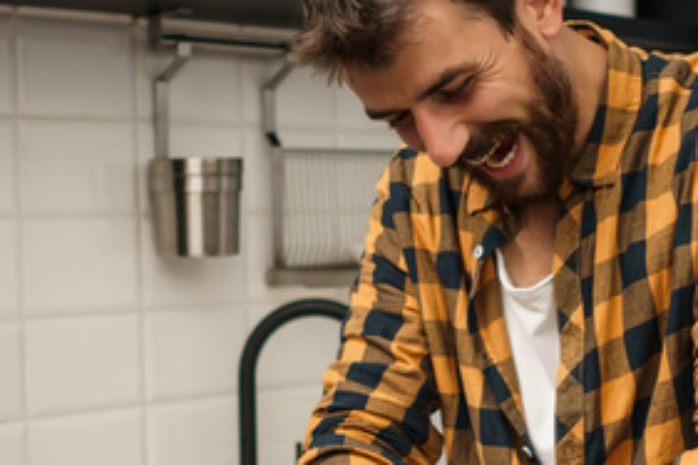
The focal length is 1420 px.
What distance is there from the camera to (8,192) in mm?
1794

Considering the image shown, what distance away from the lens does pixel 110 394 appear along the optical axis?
6.27ft

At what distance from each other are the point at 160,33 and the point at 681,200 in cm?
82

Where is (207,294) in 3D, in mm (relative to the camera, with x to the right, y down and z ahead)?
(-205, 90, 2039)

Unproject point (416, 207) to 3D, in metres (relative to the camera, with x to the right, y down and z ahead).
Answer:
(0.07, -0.03, 1.51)

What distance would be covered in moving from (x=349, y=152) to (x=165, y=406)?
522 millimetres

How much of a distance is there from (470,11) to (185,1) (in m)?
0.67

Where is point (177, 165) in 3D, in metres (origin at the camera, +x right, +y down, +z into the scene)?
(-0.23, -0.09, 1.90)

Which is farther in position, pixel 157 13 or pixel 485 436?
pixel 157 13

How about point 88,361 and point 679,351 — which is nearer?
point 679,351

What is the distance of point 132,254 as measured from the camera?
1.94 m

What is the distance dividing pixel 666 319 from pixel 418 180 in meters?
0.31

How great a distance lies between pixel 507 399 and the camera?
1428 mm

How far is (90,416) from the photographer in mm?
1887

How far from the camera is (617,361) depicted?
1.38 m

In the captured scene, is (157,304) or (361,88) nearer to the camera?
(361,88)

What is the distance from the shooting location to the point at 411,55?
4.06 ft

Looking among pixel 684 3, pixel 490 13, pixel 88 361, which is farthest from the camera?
pixel 684 3

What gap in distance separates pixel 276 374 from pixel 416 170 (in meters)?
0.71

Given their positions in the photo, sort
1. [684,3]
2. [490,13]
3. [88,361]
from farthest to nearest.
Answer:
1. [684,3]
2. [88,361]
3. [490,13]

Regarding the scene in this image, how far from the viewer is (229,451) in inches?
81.6

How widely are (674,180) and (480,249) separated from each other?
0.67 feet

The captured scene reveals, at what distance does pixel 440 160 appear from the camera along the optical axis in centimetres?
126
